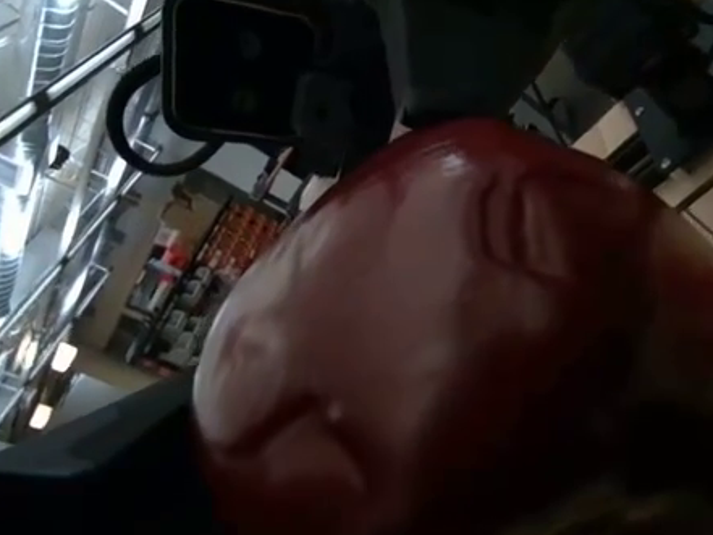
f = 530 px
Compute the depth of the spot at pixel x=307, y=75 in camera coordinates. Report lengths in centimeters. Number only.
18.7
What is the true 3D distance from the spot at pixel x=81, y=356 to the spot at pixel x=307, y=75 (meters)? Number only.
5.220
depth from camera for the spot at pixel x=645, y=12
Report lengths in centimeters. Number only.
39.6
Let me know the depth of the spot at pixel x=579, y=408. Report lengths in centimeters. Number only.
5.9
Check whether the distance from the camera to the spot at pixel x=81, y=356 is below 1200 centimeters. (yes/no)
yes
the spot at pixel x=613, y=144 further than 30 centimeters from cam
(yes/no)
yes
